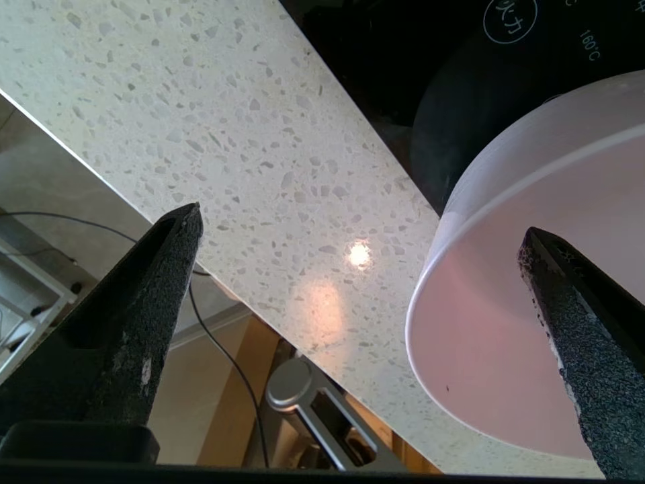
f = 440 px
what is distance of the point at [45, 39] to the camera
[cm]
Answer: 13.4
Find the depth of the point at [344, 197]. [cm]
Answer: 15.8
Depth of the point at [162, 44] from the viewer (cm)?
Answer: 13.1
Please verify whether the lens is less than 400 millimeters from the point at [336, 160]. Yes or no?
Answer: Yes
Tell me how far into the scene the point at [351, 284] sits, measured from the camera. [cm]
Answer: 18.6
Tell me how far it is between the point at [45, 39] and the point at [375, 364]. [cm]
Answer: 18.7
